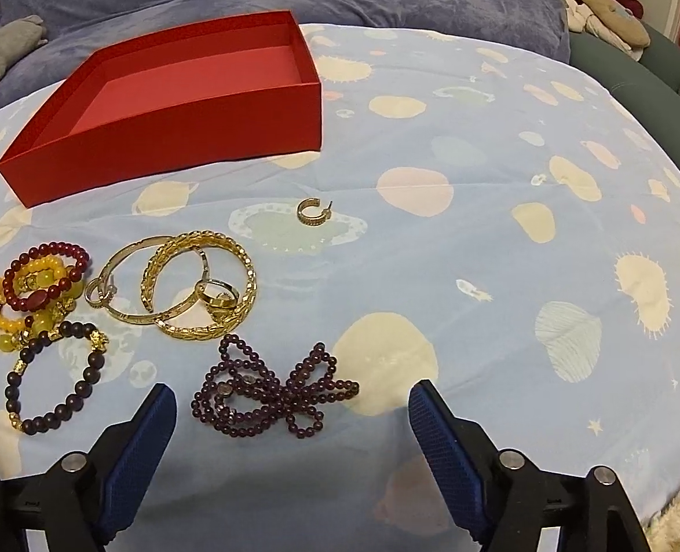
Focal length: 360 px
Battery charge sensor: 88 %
Tell me the distance between the camera and the small gold ear cuff near (312, 211). Tell me briefly. Answer: Around 195 millimetres.
Distance from camera to pixel (176, 28) minus distance to the empty red box near (182, 104): what is it? Tell me briefly. Answer: About 128 millimetres.
How far is pixel (253, 447) from me, looking through this camera? Tell me briefly. Answer: 123 millimetres or so.
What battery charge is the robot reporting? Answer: The battery charge is reported as 88 %.
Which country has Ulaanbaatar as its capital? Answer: Ulaanbaatar is the capital of Mongolia.
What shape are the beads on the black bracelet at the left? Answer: Most of the beads are round.
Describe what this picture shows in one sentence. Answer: A gripper's two fingers reach over a pale blue patterned cloth with beaded bracelets, gold-coloured bangles, other small jewellery and an open red box on it.
how much farther is pixel (399, 238) compared to pixel (88, 431)
Tell me briefly. Answer: By about 69 millimetres.
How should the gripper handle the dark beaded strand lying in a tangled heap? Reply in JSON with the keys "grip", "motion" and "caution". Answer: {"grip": "light pinch around several strands at once", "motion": "lift slowly straight up", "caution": "avoid pulling on a single strand, as the string could snap"}
